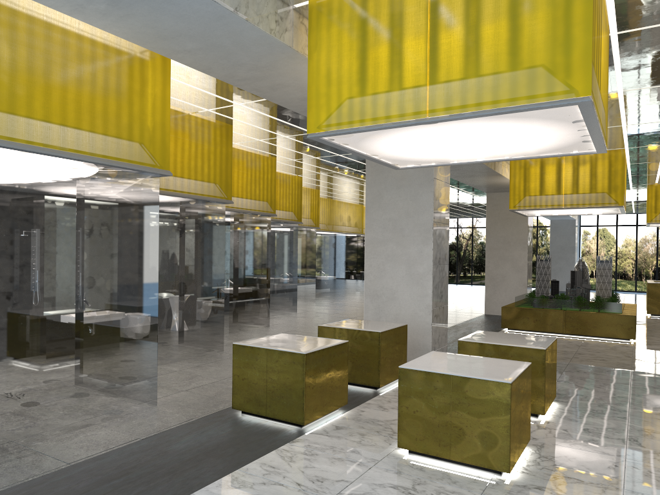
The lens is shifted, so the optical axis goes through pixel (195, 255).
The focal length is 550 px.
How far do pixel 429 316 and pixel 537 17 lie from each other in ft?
27.0

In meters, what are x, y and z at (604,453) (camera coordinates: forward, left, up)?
(7.30, -5.41, -2.62)

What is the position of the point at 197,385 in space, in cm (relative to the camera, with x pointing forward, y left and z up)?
(1064, -1, -251)

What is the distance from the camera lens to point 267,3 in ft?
22.7

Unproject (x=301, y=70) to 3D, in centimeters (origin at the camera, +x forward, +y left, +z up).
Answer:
(833, -161, 281)

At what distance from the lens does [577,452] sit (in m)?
7.33

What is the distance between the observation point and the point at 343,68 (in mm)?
6960

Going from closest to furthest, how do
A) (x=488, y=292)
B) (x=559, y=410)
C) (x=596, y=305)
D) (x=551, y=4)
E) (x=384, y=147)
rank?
(x=551, y=4)
(x=384, y=147)
(x=559, y=410)
(x=596, y=305)
(x=488, y=292)

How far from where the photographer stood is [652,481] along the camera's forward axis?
6.41 meters

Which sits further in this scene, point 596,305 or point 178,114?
point 596,305

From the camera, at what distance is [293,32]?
7.46m

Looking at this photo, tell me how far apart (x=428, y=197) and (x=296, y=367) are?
6.76m

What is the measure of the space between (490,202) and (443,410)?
20561 millimetres

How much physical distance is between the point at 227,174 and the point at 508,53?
28.7ft

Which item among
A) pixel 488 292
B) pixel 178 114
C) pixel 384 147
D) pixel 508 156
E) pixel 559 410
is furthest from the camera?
pixel 488 292

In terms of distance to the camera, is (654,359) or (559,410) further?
(654,359)

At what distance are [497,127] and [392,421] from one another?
15.0 ft

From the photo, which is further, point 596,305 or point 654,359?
point 596,305

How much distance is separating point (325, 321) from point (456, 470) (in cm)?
1447

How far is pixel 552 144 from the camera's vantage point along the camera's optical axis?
756 cm

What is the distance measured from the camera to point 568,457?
713 centimetres

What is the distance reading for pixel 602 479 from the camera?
6446 mm

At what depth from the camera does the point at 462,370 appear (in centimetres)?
692
